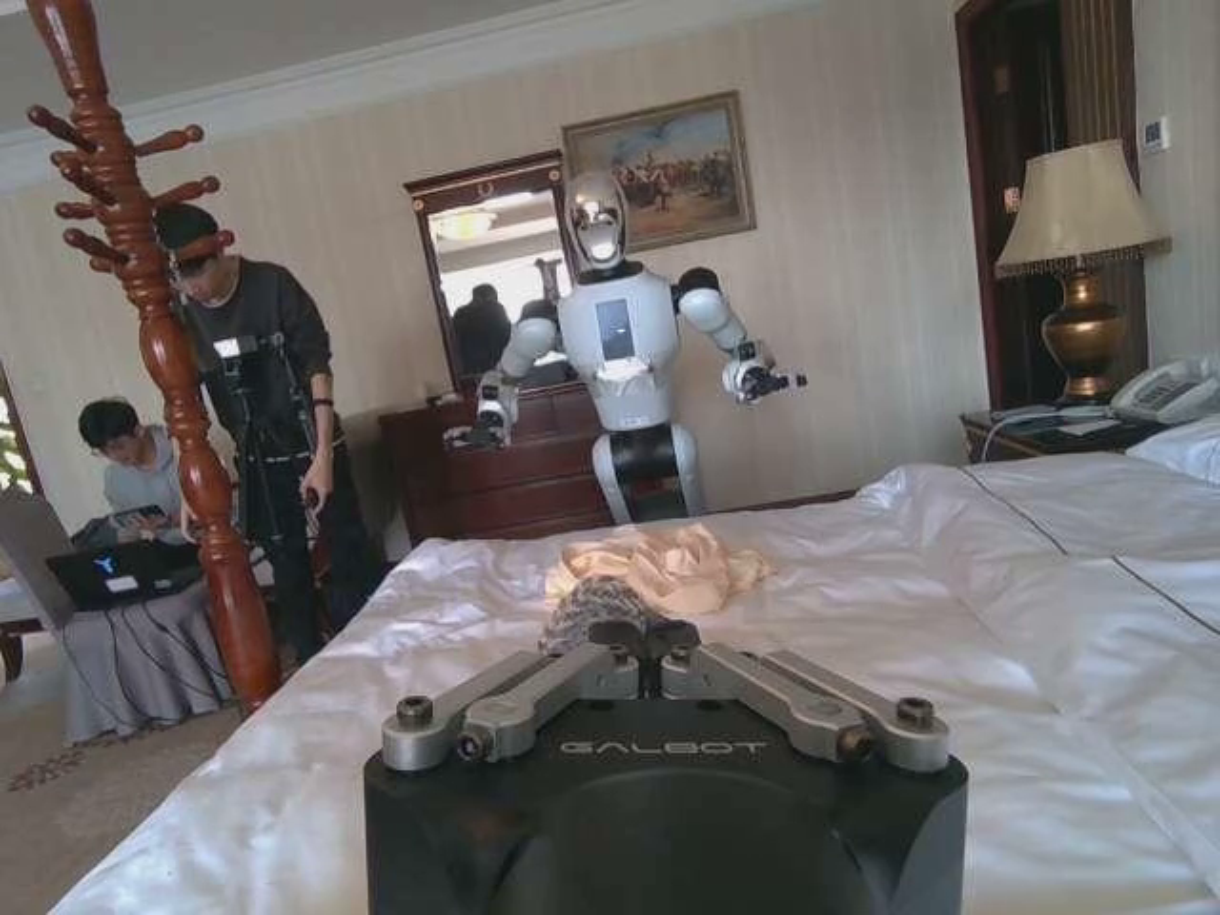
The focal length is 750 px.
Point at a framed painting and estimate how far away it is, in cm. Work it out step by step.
Location: (658, 172)
Edge pixels: (647, 108), (673, 245)
Span in the image = sqrt((673 - 647)^2 + (245 - 108)^2) = 139 px
True span ≈ 61.9 cm
Distance = focal length * true span / span in the image = 750 * 61.9 / 139 = 334.0 cm
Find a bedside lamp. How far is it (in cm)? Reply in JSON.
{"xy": [1081, 258], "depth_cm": 205.7}
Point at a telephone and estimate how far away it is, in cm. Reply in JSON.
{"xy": [1167, 391], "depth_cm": 188.5}
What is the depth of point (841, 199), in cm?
339.7
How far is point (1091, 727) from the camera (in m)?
0.704
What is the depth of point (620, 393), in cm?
185.0
